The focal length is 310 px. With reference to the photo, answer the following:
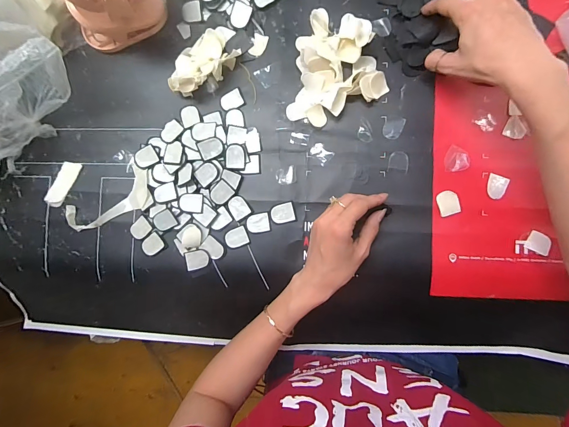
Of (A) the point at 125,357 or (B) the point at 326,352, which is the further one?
(A) the point at 125,357

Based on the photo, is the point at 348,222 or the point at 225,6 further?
the point at 225,6

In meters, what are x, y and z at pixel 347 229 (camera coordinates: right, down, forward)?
(0.068, 0.017, 0.338)

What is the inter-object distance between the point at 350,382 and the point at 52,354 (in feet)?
4.54

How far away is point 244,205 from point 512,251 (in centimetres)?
33.5

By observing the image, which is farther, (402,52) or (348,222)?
(402,52)

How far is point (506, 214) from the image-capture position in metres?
0.38

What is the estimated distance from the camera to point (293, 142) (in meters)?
0.41

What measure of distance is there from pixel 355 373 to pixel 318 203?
206 millimetres

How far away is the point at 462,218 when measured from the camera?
0.38 metres

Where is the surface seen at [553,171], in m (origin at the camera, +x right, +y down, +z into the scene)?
(0.252, -0.039, 0.292)

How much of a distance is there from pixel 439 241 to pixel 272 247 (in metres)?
0.21

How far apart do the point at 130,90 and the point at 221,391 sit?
0.42 metres

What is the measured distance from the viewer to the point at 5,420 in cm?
120.4

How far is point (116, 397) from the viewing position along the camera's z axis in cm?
132.4

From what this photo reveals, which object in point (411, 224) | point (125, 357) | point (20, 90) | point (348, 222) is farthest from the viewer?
point (125, 357)

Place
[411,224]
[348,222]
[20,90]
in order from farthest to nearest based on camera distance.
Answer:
[20,90]
[411,224]
[348,222]

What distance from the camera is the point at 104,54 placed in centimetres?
44.9

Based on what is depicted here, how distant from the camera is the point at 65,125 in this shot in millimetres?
447

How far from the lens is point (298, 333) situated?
1.518ft

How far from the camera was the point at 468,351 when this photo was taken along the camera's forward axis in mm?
442

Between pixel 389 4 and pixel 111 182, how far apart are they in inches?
17.49

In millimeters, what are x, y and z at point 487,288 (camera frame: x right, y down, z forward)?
(247, 91, 379)
